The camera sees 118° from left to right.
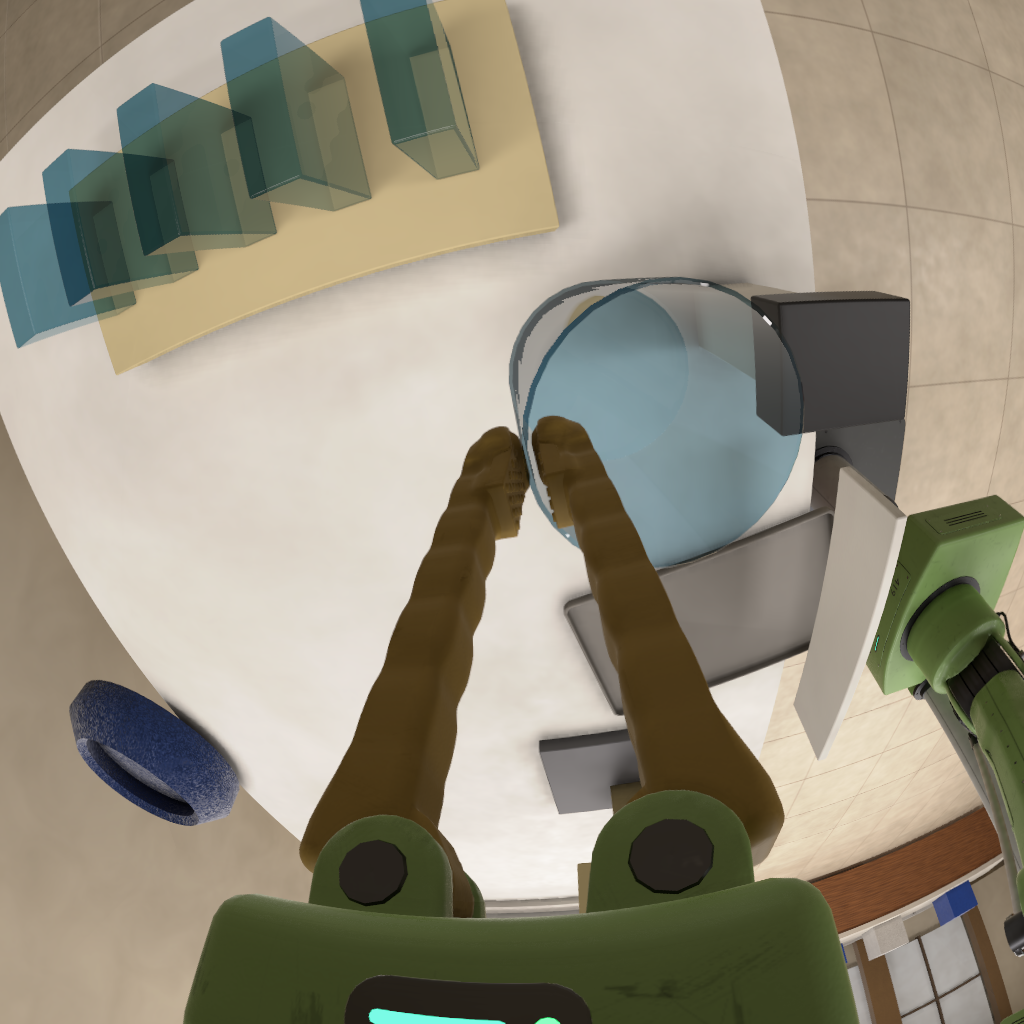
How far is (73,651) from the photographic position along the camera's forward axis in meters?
1.535

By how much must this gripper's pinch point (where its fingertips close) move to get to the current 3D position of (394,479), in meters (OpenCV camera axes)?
(-0.134, -0.016, 0.356)

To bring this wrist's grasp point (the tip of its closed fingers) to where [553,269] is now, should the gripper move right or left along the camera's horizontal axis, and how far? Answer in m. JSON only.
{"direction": "right", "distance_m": 0.032}

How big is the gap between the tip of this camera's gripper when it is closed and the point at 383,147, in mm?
328

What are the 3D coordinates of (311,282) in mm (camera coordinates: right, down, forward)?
(-172, -197, 372)

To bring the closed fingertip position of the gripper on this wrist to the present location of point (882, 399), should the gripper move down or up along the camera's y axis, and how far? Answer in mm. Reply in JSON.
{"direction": "up", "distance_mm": 51}

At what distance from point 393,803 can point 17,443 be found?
908 mm

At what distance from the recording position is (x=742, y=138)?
1.118 ft

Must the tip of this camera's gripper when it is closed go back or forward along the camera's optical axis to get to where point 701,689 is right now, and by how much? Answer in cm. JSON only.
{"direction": "back", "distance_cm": 10.8}

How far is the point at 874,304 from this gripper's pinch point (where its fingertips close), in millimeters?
233

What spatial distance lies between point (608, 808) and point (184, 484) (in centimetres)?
90.0

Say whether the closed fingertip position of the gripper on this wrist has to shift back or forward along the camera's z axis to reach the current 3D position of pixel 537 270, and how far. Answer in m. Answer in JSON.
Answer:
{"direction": "forward", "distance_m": 0.248}

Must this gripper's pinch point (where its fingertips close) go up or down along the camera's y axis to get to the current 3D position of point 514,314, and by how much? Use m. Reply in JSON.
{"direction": "up", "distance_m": 0.166}

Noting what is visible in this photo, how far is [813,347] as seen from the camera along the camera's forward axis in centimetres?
23.5

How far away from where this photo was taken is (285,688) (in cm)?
71.5

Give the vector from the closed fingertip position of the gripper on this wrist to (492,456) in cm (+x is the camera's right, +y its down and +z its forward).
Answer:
(-1.3, 0.1, -1.6)

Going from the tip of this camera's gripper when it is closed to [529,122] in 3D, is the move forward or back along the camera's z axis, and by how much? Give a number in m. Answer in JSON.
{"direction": "forward", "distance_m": 0.133}

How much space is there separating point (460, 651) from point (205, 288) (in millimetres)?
455

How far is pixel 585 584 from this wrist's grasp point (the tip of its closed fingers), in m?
0.438

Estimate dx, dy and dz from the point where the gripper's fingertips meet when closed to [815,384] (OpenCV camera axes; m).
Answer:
(0.170, -0.055, 0.073)
